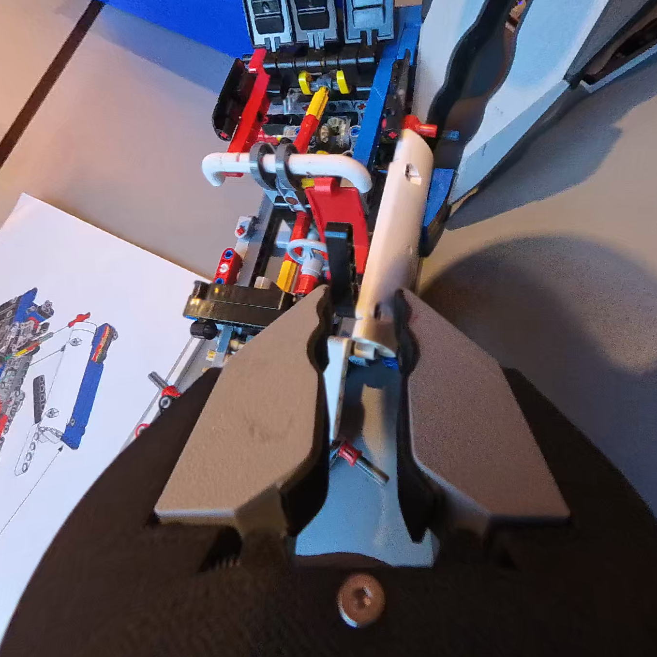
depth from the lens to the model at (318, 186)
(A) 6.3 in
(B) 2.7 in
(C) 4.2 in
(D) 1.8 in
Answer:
(A)
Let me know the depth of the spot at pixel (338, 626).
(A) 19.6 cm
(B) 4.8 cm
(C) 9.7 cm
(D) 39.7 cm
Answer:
(B)
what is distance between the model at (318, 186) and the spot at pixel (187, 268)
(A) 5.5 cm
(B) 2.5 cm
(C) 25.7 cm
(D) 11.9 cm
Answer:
(D)
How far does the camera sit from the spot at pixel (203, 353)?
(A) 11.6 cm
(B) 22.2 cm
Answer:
(B)
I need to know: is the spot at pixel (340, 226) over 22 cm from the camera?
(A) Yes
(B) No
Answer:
(B)
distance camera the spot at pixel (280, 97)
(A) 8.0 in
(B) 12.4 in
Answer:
(A)
